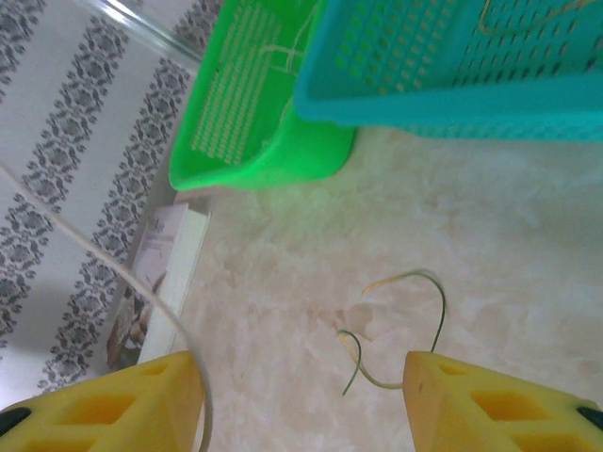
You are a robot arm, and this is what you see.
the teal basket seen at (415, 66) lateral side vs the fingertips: right
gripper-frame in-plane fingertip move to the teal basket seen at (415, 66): 0.09m right, 0.06m up
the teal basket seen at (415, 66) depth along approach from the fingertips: 0.25m
